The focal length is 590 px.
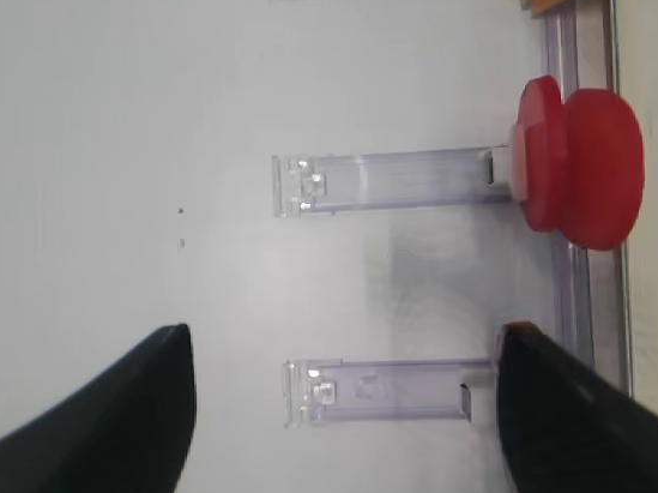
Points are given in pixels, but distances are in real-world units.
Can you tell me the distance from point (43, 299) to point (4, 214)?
61 millimetres

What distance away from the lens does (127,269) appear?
1.249 ft

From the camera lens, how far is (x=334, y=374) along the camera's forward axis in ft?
1.21

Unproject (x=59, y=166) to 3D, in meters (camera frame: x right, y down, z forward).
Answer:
(-0.174, -0.052, 0.383)

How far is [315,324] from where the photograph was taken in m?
0.37

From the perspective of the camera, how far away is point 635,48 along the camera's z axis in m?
0.34

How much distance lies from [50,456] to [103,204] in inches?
12.98

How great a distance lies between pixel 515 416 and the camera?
4.30 inches

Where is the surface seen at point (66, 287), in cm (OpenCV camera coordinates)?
(-16.8, 2.6, 38.6)

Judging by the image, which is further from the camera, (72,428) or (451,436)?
(451,436)

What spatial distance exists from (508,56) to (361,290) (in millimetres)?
169

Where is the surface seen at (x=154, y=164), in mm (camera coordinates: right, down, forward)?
(-112, -52, 376)

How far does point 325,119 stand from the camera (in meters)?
0.36

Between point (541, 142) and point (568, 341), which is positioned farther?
point (568, 341)

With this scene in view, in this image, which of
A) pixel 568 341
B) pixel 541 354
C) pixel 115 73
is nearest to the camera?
pixel 541 354

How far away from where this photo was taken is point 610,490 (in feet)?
0.25

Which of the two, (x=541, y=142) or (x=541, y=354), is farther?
(x=541, y=142)

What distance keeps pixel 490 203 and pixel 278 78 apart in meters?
0.15

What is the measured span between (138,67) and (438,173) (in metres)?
0.20

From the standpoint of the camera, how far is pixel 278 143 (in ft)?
1.21

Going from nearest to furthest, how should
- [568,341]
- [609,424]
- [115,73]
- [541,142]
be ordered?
[609,424]
[541,142]
[568,341]
[115,73]

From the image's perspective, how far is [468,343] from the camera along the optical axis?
1.179 ft
